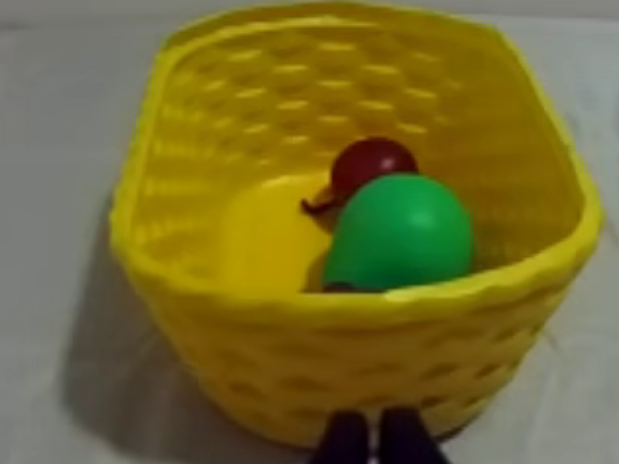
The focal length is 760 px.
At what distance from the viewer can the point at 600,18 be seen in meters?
0.63

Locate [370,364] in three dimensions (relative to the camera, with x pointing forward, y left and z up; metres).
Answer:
(0.252, -0.020, -0.044)

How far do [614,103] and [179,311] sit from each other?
395 millimetres

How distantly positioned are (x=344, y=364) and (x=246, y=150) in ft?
0.68

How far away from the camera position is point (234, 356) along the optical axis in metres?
0.26

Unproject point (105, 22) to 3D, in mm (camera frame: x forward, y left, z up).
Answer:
(668, 190, 193)

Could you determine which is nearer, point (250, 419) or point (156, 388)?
point (250, 419)

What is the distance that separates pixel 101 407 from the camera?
335mm

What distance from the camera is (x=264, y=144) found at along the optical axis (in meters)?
0.43

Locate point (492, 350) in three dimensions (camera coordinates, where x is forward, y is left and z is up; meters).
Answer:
(0.257, -0.063, -0.041)

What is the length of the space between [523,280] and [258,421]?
12.0 centimetres

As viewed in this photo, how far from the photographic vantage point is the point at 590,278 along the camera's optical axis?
38.6cm

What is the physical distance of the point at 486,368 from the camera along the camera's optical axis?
26.4 centimetres

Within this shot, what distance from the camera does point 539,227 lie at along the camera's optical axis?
0.32 metres

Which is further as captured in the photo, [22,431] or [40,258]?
[40,258]

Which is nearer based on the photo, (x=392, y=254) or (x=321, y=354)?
(x=321, y=354)

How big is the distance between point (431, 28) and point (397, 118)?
0.06 metres

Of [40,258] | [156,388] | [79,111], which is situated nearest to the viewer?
[156,388]

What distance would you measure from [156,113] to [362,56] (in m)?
0.13

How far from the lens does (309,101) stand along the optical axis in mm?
428

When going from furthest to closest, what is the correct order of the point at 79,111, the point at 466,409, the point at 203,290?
the point at 79,111
the point at 466,409
the point at 203,290

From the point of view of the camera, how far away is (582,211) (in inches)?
10.33

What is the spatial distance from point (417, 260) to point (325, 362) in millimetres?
90
